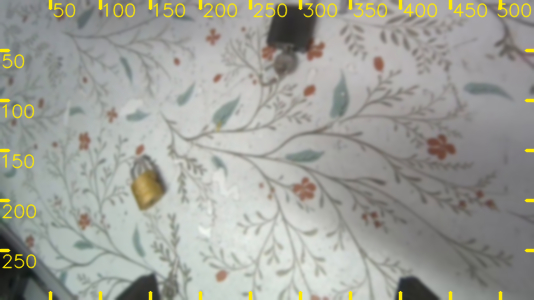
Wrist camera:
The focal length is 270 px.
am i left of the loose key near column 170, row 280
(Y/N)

N.

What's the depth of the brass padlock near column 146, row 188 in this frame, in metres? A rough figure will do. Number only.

0.23

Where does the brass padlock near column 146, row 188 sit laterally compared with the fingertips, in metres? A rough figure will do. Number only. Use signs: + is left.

+0.11

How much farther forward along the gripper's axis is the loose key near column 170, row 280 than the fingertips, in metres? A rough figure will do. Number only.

0.09

